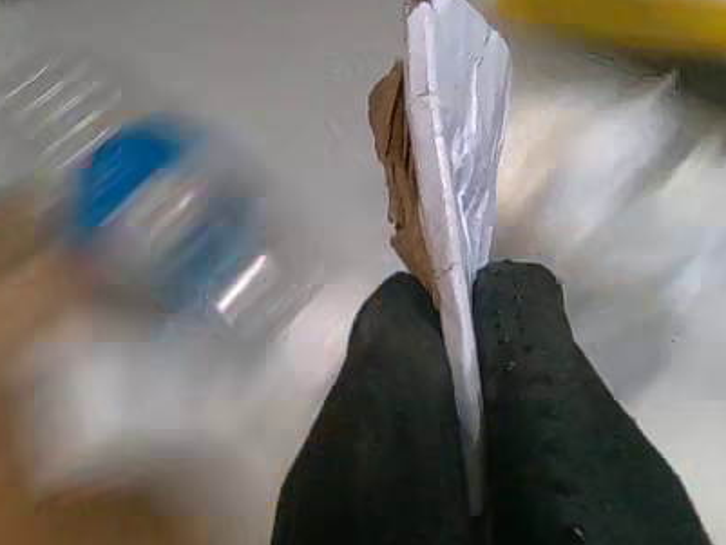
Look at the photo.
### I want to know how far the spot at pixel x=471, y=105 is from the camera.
9.3 cm

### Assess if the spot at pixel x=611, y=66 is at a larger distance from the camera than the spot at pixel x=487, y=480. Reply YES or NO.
YES

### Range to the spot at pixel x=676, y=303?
19.1 cm

